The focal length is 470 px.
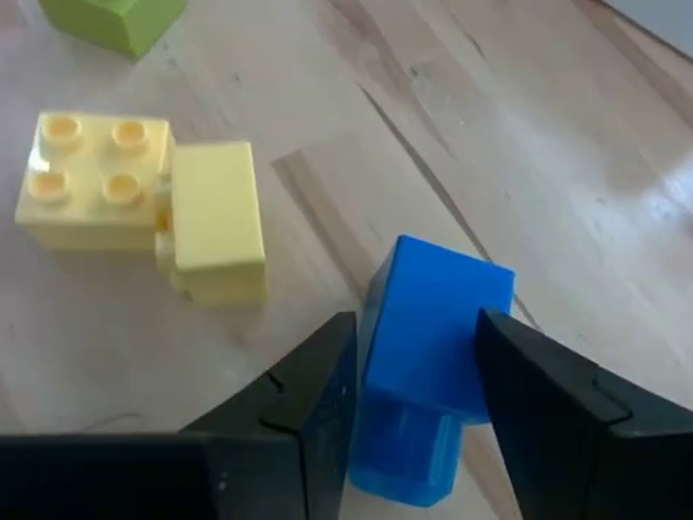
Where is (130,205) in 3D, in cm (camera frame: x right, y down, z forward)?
(-5.0, -1.3, 11.4)

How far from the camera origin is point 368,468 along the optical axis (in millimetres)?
97

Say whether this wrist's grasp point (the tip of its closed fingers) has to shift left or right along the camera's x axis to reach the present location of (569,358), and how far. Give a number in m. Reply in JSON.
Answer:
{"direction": "right", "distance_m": 0.019}

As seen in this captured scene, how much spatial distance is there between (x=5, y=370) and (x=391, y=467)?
0.091 meters

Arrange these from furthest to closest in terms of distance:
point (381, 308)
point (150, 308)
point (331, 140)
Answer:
point (331, 140) > point (150, 308) > point (381, 308)

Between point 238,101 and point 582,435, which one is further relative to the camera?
point 238,101

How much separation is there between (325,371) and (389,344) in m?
0.025

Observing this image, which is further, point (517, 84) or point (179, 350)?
point (517, 84)

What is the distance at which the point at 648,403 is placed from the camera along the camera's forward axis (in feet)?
0.198

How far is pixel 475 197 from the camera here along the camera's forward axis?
0.480 feet

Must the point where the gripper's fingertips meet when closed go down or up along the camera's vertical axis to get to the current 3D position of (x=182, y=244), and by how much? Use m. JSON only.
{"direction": "up", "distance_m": 0.021}

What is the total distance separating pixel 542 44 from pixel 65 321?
0.595 ft

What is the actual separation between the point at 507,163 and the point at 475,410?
0.088m

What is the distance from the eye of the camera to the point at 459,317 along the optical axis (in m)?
0.101

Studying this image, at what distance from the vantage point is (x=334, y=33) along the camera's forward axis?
16.0 cm

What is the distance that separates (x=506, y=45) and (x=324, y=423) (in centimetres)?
15.7

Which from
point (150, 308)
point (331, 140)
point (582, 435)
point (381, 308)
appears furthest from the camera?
point (331, 140)

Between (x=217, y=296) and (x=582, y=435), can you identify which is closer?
(x=582, y=435)

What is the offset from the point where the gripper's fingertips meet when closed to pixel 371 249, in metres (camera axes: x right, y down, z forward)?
(-0.012, -0.021, 0.028)

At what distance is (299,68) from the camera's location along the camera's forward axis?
153 millimetres

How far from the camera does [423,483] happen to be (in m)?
0.095

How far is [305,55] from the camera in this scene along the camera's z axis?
15.5 centimetres

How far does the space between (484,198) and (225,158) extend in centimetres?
8.2

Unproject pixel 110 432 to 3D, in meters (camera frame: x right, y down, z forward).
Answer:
(-0.054, 0.040, 0.112)

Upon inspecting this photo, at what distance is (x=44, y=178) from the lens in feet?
0.364

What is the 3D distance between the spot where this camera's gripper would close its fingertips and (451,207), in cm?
5.1

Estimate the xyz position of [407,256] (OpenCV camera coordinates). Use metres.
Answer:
(0.014, -0.001, 0.104)
